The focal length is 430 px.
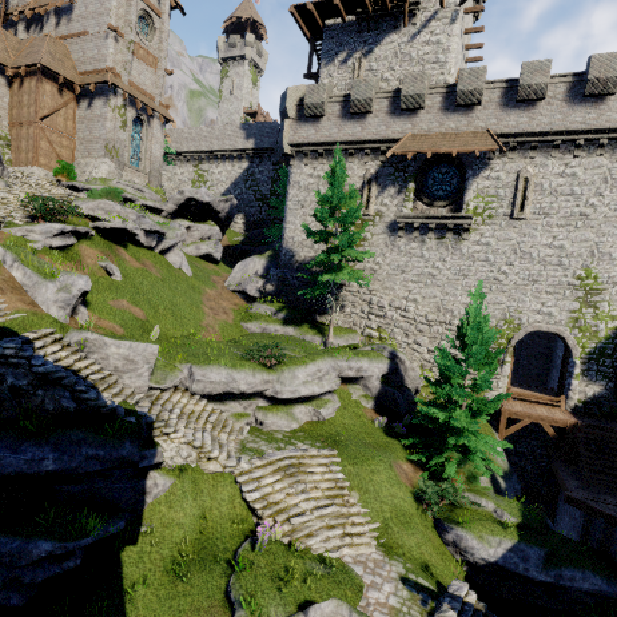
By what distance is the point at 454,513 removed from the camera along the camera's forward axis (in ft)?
50.4

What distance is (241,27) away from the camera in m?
76.4

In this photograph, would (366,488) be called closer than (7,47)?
Yes

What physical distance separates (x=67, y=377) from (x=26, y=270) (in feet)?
19.7

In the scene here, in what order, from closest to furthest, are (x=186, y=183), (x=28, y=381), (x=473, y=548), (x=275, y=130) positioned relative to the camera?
(x=28, y=381) < (x=473, y=548) < (x=275, y=130) < (x=186, y=183)

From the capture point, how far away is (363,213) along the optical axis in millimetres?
27210

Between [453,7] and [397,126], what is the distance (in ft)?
37.9

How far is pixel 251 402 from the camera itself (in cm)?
1798

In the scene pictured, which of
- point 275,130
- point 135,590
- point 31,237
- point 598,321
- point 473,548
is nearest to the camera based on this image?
point 135,590

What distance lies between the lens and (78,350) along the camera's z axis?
572 inches

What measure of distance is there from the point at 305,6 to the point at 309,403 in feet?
97.5

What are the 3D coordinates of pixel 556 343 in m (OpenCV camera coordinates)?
(16.51, 2.48, 29.46)

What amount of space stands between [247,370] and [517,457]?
1581 centimetres

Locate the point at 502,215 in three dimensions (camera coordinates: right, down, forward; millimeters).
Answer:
(10633, -5015, 24588)

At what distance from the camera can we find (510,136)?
955 inches

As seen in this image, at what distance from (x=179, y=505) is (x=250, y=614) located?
13.0 feet

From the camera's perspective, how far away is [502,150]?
921 inches

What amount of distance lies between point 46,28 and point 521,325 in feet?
129

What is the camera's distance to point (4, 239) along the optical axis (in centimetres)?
1673

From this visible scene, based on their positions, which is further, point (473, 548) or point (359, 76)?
point (359, 76)

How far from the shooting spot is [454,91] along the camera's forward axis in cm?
2516

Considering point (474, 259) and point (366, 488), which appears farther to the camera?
point (474, 259)

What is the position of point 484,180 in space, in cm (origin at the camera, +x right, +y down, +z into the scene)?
(972, -701, 2496)
